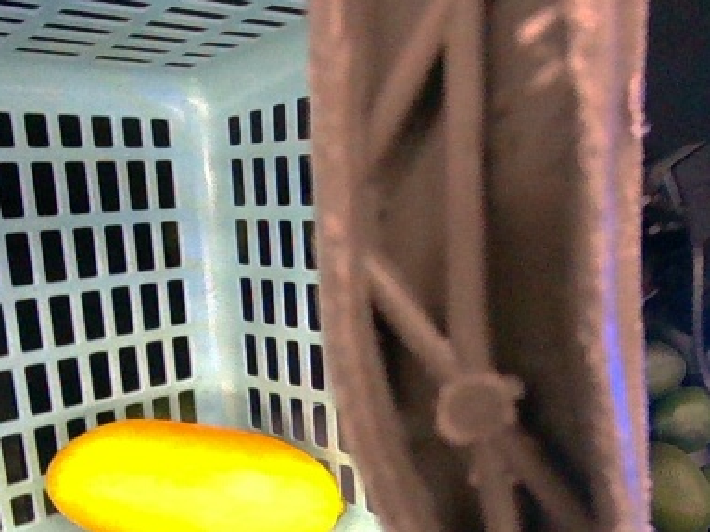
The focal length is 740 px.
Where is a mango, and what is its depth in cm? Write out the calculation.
Pixel: (195, 490)
Endpoints: (46, 473), (342, 513)
Size in the image = sqrt((342 - 46)^2 + (513 - 473)^2) = 299 px
Real size ≈ 11.8 cm
Distance = focal length * real size / size in the image = 740 * 11.8 / 299 = 29.2 cm
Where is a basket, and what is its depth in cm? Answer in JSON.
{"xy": [25, 13], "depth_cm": 21.9}
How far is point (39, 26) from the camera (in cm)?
23.5
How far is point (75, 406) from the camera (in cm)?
30.9
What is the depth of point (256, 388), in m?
0.337
